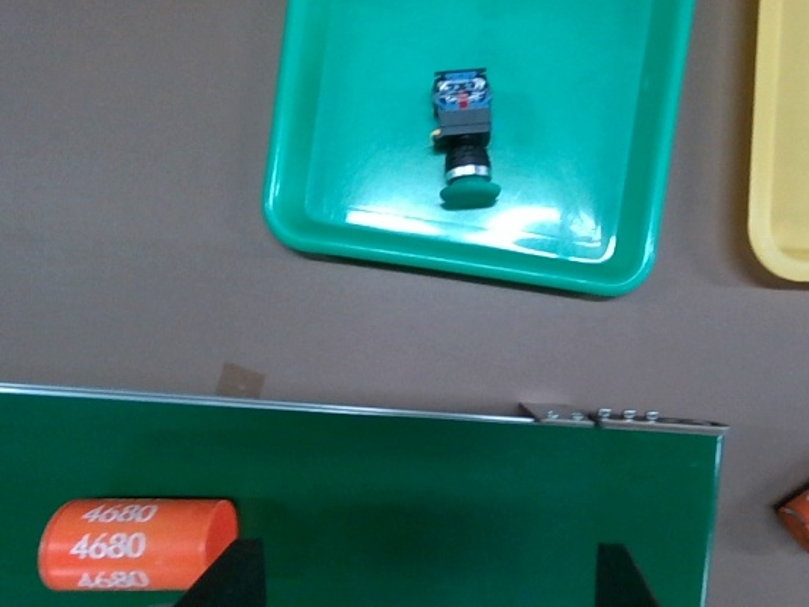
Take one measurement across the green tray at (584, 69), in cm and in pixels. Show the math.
Physical span: about 25.0 cm
Edges: (277, 97), (670, 149)
Apparent span = sqrt((670 - 277)^2 + (149 - 97)^2) = 396 px
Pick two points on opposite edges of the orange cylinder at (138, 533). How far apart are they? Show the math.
Physical span: about 4.4 cm
Edges: (138, 499), (138, 590)
Apparent span = 590 - 499 = 91 px
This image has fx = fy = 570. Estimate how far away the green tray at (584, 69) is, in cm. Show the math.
Depth = focal length * physical span / apparent span = 570 * 25.0 / 396 = 36.0 cm
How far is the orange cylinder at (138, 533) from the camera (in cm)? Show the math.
Depth = focal length * physical span / apparent span = 570 * 4.4 / 91 = 27.6 cm
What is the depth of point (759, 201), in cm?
36.5
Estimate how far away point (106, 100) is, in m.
0.37
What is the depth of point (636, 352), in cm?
39.4
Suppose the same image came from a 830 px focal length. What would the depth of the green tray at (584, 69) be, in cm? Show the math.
Depth = focal length * physical span / apparent span = 830 * 25.0 / 396 = 52.4 cm
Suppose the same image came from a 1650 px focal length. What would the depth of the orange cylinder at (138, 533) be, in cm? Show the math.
Depth = focal length * physical span / apparent span = 1650 * 4.4 / 91 = 79.8 cm
